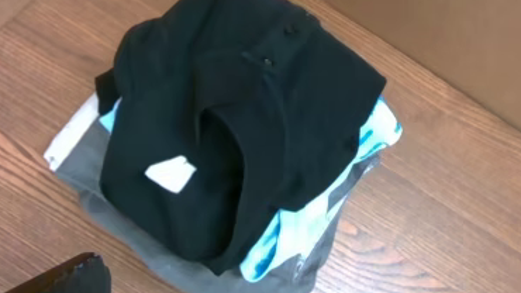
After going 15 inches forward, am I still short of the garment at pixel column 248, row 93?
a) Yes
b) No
b
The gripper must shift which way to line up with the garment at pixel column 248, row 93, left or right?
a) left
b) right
a
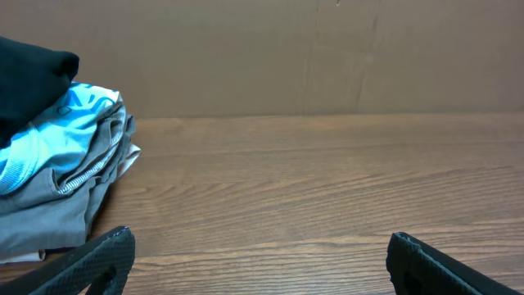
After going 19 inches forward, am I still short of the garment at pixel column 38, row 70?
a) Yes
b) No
b
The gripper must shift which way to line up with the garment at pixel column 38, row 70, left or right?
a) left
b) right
a
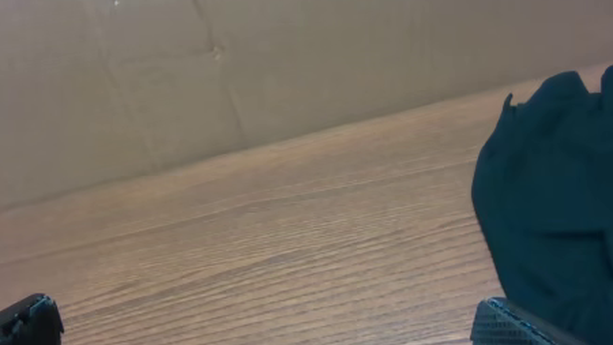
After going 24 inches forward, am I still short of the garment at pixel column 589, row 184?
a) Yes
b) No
b
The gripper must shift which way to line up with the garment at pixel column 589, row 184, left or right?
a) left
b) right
b
